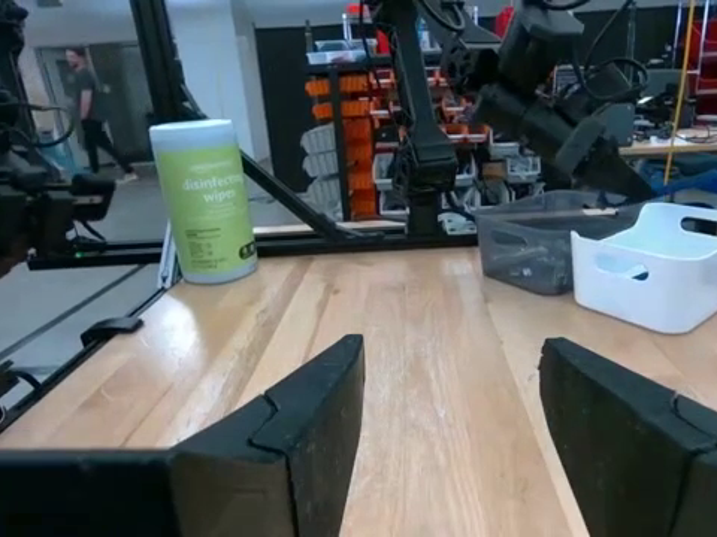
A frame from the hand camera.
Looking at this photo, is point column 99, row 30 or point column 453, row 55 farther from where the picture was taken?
point column 99, row 30
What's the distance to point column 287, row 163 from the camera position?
4276 millimetres
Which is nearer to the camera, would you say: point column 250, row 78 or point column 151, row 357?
point column 151, row 357
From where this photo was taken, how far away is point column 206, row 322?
573 millimetres
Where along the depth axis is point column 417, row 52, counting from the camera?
680 millimetres
